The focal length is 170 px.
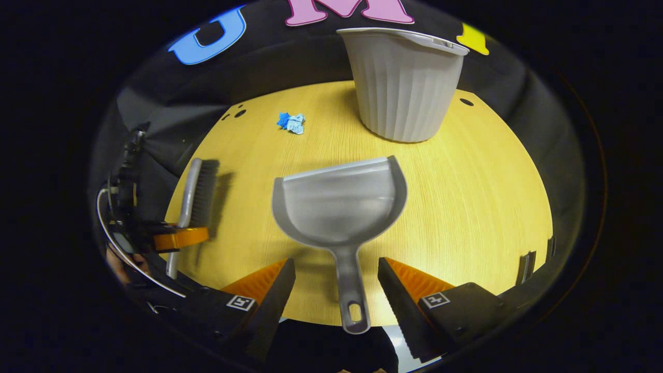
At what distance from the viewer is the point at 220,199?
296mm

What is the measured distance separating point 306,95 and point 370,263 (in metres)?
0.530

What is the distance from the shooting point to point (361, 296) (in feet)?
0.424

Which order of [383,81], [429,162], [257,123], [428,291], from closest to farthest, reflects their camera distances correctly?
[428,291], [383,81], [429,162], [257,123]

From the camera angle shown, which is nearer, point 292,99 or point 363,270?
point 363,270

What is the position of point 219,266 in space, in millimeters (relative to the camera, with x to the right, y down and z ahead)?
(-209, 158, 222)

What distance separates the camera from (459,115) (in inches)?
11.45

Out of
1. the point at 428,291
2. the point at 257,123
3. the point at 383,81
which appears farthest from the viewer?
the point at 257,123

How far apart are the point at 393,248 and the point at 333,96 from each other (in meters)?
0.456

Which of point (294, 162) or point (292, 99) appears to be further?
point (292, 99)

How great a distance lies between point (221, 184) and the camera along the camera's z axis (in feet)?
1.045

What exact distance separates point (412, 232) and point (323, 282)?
5.62 inches

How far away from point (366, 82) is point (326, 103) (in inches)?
8.77

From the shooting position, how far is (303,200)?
25.3 cm

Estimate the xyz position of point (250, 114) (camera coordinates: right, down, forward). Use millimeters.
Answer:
(-275, -290, 454)

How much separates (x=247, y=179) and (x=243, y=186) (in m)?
0.019

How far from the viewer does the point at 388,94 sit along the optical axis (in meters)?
0.192

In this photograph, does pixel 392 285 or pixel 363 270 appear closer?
pixel 392 285

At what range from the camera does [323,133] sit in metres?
0.333

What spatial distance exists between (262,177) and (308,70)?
43.1 centimetres

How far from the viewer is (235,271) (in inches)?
8.43

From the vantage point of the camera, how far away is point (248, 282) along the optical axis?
0.310 ft

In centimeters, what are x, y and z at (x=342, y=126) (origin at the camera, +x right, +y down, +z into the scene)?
(2.1, -15.7, 33.4)
